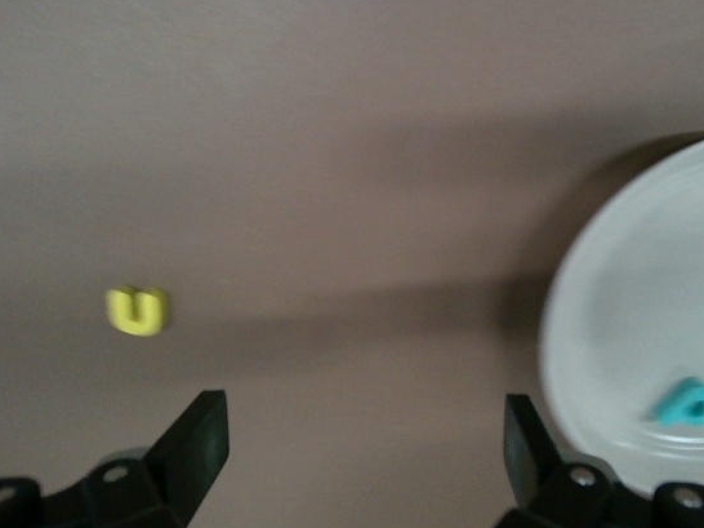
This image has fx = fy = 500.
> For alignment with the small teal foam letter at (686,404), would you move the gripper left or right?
Right
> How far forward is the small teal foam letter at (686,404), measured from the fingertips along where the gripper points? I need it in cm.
9.3 cm
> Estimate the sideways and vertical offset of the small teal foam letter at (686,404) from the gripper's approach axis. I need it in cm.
Right: 16.3 cm; down: 4.7 cm
